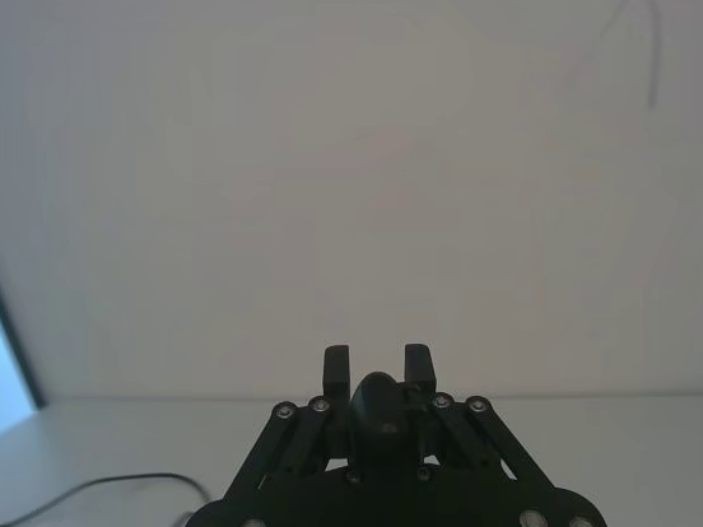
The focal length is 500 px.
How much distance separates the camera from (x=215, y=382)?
79.2 centimetres

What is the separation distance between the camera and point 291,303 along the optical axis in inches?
27.61

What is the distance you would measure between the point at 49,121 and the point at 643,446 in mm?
838

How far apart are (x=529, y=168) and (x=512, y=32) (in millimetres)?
140

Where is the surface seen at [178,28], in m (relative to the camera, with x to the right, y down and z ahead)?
(-0.207, -0.282, 0.602)

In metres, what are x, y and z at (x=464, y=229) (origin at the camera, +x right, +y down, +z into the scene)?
(0.133, -0.040, 0.588)

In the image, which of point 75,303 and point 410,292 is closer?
point 410,292

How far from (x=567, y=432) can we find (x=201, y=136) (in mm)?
554

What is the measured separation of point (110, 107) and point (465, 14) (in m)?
0.469

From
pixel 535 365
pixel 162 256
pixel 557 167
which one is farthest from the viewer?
pixel 162 256

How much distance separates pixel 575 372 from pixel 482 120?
0.323 m

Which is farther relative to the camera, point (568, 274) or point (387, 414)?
point (568, 274)

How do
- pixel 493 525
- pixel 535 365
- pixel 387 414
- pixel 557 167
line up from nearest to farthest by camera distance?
pixel 493 525, pixel 387 414, pixel 557 167, pixel 535 365

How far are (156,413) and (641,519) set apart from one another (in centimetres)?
64.5

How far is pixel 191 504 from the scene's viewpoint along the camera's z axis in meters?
0.528

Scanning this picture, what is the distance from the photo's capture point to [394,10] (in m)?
0.525

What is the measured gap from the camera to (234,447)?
0.624m

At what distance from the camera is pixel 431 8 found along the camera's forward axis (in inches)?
20.24

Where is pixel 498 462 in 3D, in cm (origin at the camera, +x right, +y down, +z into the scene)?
(3.7, 5.1, 12.6)

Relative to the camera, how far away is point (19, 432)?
2.501 feet

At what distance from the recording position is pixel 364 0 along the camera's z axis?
530 millimetres

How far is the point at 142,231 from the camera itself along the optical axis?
73.1 centimetres

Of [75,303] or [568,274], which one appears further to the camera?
[75,303]
